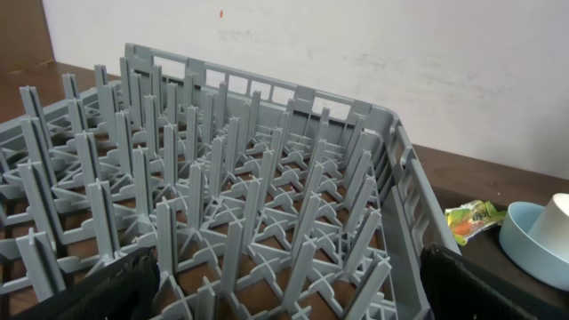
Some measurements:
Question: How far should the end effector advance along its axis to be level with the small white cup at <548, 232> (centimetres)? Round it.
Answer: 21 cm along the approach axis.

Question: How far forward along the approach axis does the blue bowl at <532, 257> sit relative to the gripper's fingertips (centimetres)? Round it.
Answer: Close to 19 cm.

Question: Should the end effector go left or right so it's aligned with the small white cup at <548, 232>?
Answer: It's right for the small white cup at <548, 232>.

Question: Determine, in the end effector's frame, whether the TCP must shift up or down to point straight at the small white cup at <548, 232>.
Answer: Move down.

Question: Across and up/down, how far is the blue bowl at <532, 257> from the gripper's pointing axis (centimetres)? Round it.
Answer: It's 30 cm to the right and 19 cm down.

